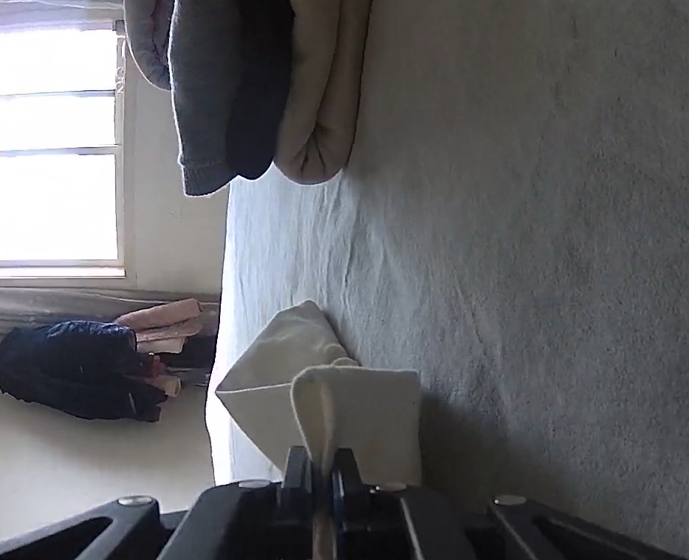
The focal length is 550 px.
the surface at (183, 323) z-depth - 2.873 m
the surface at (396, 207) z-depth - 0.304 m
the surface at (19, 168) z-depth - 2.526 m
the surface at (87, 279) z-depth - 2.805 m
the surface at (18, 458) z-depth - 2.393 m
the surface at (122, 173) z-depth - 2.598 m
